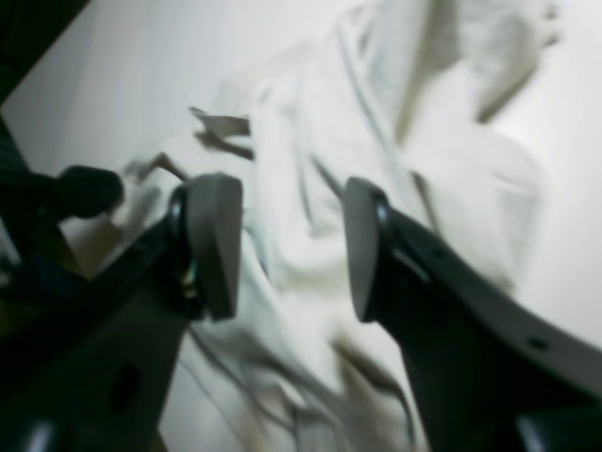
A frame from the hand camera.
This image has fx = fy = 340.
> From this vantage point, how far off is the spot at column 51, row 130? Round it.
The spot at column 51, row 130 is at a depth of 38 cm.
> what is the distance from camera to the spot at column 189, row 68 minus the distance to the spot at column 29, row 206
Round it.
The spot at column 189, row 68 sits deeper in the scene than the spot at column 29, row 206, by 12 cm.
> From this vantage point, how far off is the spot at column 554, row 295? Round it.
The estimated depth of the spot at column 554, row 295 from the camera is 20 cm.
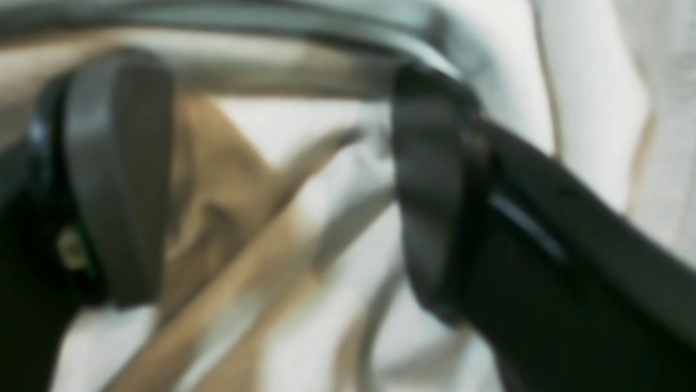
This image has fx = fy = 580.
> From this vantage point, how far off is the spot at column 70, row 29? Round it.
The spot at column 70, row 29 is at a depth of 11 cm.
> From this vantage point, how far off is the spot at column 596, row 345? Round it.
The estimated depth of the spot at column 596, row 345 from the camera is 7 cm.
